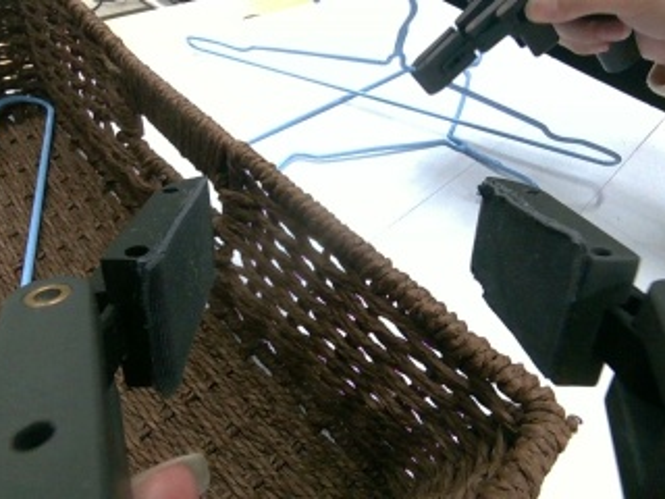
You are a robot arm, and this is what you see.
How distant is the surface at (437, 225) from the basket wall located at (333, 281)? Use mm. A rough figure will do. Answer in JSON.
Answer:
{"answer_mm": 189}
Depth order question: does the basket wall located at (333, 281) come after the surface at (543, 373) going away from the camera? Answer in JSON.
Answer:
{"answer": true}
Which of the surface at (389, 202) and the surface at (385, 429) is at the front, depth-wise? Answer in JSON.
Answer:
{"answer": "surface at (385, 429)"}
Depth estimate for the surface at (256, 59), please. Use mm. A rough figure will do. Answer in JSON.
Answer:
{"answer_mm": 438}
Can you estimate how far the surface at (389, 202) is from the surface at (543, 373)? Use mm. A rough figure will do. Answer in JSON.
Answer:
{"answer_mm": 260}
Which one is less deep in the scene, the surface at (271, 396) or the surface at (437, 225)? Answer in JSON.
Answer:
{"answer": "surface at (271, 396)"}
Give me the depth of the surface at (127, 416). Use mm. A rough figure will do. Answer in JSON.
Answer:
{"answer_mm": 207}
